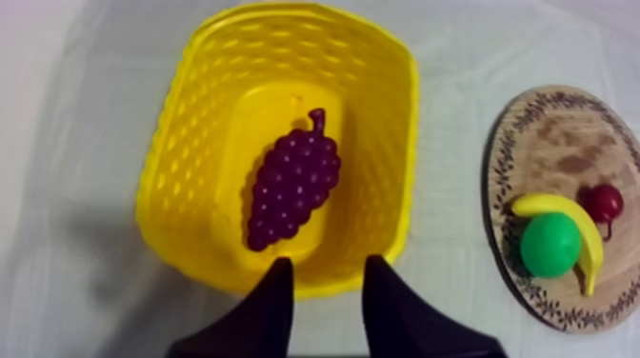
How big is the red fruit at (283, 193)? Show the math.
Physical size ≈ 12.1 cm
Edges: (248, 239), (327, 137)
Apparent size = √((327 - 248)² + (239 - 137)²) = 129 px
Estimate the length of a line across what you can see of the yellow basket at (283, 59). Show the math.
Physical size ≈ 19.6 cm
Edges: (154, 137), (414, 161)
Apparent size = √((414 - 154)² + (161 - 137)²) = 261 px
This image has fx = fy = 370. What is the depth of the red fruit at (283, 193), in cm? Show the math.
Distance from the camera = focal length × physical size / apparent size = 370 × 12.1 / 129 = 34.7 cm
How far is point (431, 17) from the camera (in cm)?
43.6
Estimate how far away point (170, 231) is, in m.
0.259
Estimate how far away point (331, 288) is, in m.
0.242
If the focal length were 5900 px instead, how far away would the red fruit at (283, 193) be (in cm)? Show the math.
Distance from the camera = focal length × physical size / apparent size = 5900 × 12.1 / 129 = 553.4 cm
